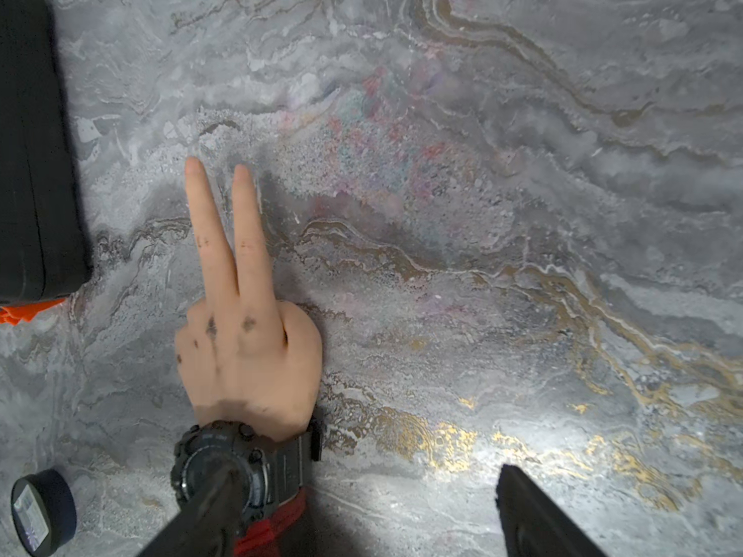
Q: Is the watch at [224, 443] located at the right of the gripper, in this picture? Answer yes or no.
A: No
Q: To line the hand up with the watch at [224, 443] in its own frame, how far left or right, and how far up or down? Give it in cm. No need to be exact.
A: Left 8 cm / down 6 cm
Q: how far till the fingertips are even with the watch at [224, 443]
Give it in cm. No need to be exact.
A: 7 cm
